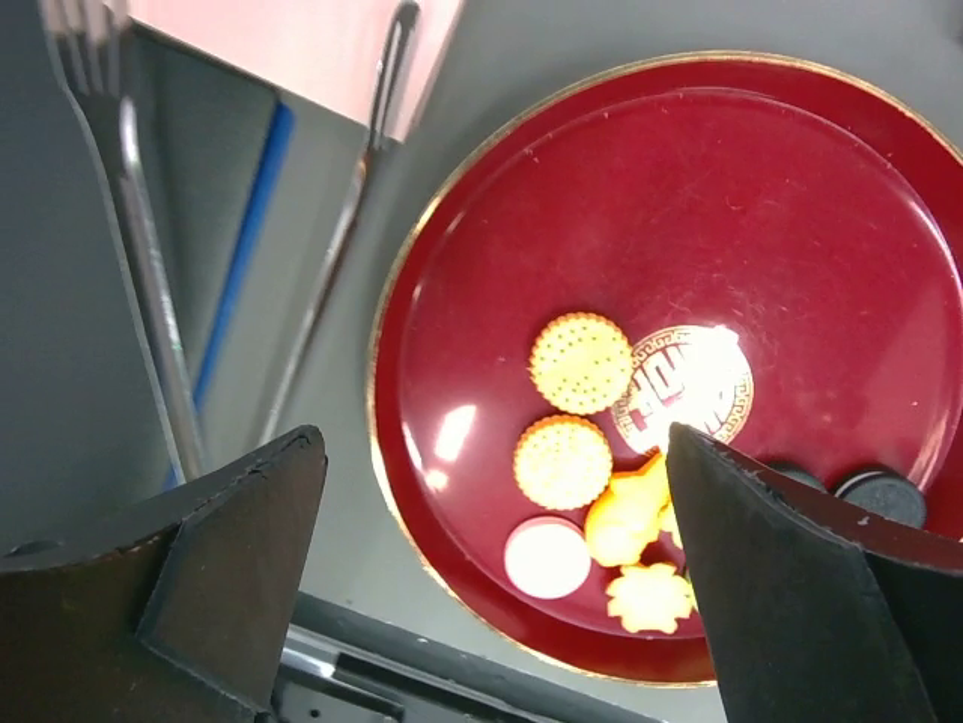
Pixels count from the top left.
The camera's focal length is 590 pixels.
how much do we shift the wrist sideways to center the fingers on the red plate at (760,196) 12 centimeters to the right.
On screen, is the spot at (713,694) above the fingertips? No.
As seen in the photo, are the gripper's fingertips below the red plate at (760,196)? Yes.
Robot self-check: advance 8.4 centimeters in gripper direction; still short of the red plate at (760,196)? Yes.
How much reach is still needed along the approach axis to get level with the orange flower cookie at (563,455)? Roughly 7 centimeters.
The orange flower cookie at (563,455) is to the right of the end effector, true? Yes.
